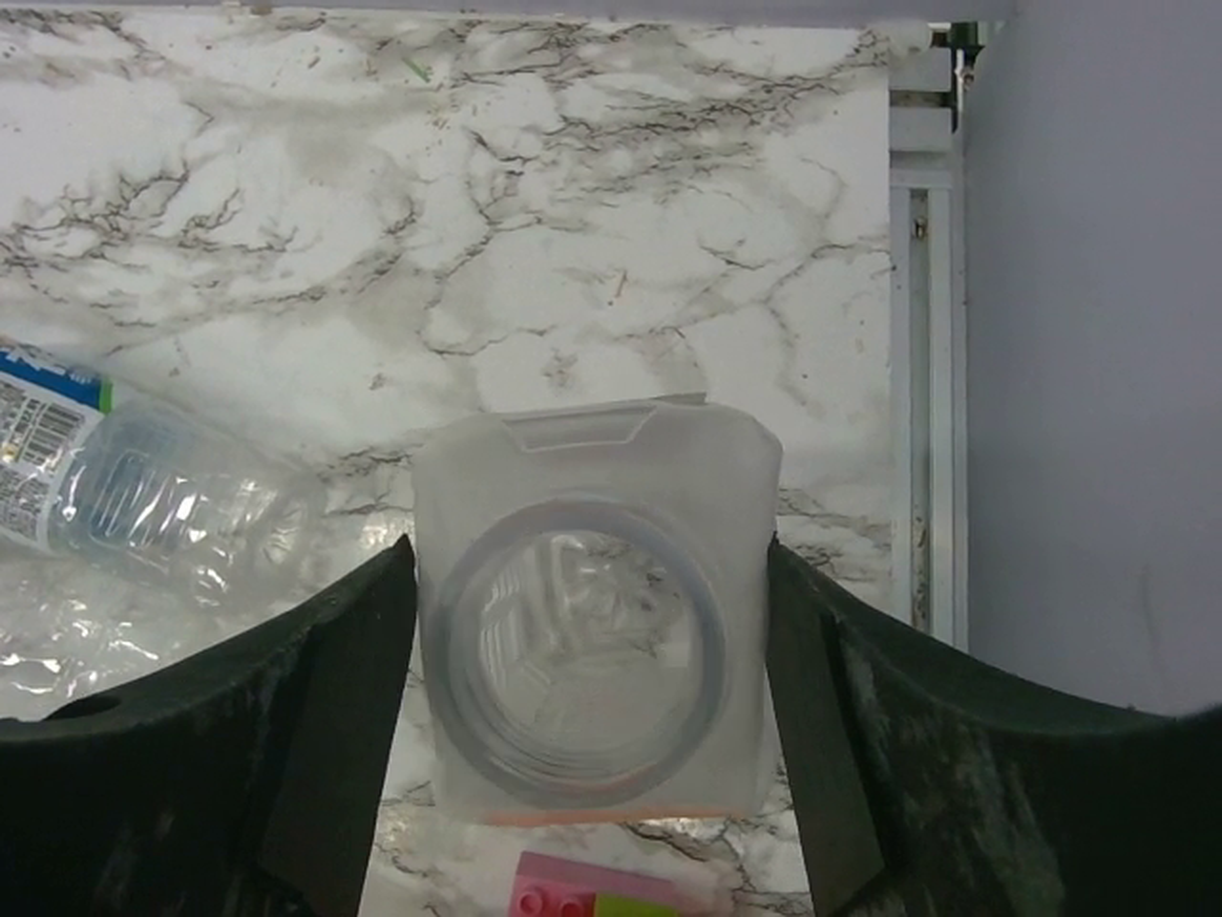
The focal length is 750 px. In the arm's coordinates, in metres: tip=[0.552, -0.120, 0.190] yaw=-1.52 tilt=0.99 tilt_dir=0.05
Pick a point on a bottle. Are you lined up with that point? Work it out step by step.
Bottle: pixel (117, 482)
Going straight down, the gripper lands at: (585, 561)
Gap right in the image ~ -0.167 m
Gap up in the image ~ 0.028 m
Image right, in the arm's axes = (cos(yaw), sin(yaw)) = (cos(-1.52), sin(-1.52)) = (0.051, -0.999)
Image up, in the arm's axes = (-sin(yaw), cos(yaw)) = (0.999, 0.051)
Move = gap right * image right + gap up * image up = -0.167 * (0.051, -0.999) + 0.028 * (0.999, 0.051) = (0.019, 0.168) m
Goal = tip + move = (0.552, -0.120) + (0.019, 0.168) = (0.571, 0.048) m
Length of the move = sqrt(0.019**2 + 0.168**2) = 0.169 m
Lined up (within 0.02 m)? 0.169 >= 0.02, so no
